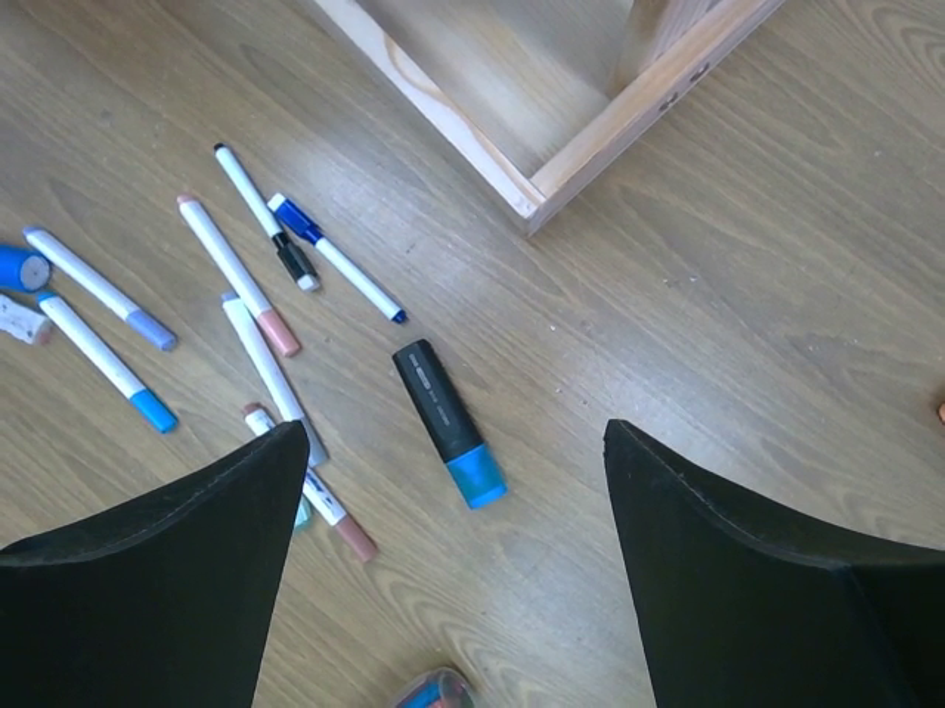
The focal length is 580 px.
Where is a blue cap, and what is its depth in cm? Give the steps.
Location: (145, 401)
Opposite edges: (137, 392), (170, 428)
Apparent size = sqrt((170 - 137)^2 + (428 - 392)^2) = 49 px
Real size ≈ 3.1 cm
Depth = focal length * real size / apparent size = 580 * 3.1 / 49 = 36.7 cm
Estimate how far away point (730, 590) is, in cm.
7.7
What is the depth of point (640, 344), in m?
0.351
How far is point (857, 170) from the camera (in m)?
0.339
